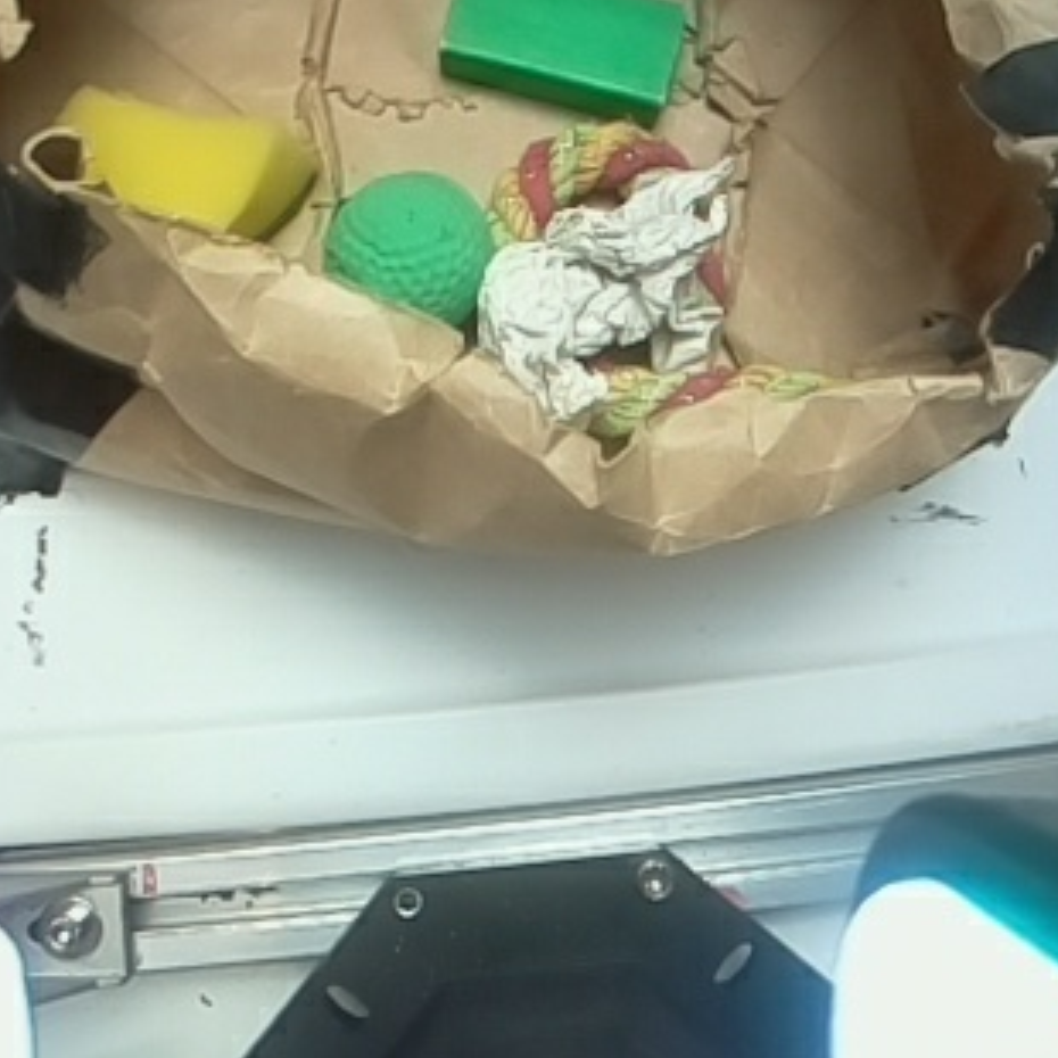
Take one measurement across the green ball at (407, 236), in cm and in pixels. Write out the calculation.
True size ≈ 3.9 cm
Endpoints: (335, 209), (485, 266)
Size in the image = √((485 - 335)² + (266 - 209)²) = 160 px
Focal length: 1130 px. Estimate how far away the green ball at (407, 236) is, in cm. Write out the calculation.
Depth = focal length · true size / size in the image = 1130 · 3.9 / 160 = 27.5 cm
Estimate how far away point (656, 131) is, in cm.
30.3
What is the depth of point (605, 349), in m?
0.27
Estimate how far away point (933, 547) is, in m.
0.29
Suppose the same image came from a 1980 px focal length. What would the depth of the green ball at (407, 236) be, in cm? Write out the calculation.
Depth = focal length · true size / size in the image = 1980 · 3.9 / 160 = 48.3 cm
